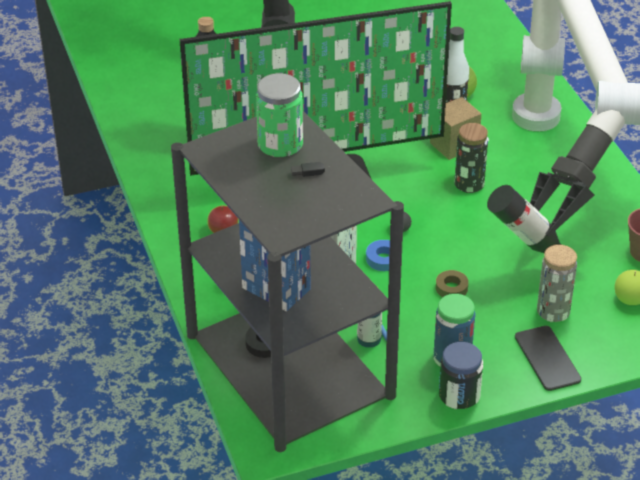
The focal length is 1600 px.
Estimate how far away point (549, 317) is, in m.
2.956
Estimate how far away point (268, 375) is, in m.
2.862
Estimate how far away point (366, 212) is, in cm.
252.1
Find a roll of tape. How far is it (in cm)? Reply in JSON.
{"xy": [374, 253], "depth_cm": 308.1}
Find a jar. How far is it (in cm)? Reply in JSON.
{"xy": [471, 158], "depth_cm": 317.4}
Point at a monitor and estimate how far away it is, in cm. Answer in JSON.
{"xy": [337, 73], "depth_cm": 306.7}
